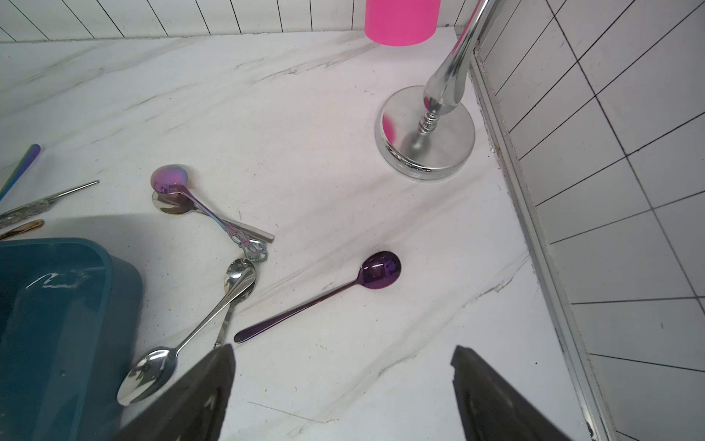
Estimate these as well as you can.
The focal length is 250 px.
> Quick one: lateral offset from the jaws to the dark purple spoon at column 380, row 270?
4.3cm right
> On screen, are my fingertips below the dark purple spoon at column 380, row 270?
yes
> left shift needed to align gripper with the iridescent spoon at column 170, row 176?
yes
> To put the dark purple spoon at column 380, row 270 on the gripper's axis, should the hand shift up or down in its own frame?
down
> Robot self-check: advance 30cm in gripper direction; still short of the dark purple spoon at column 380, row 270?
no
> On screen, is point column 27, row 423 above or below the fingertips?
below
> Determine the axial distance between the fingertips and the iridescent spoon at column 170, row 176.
25.7cm
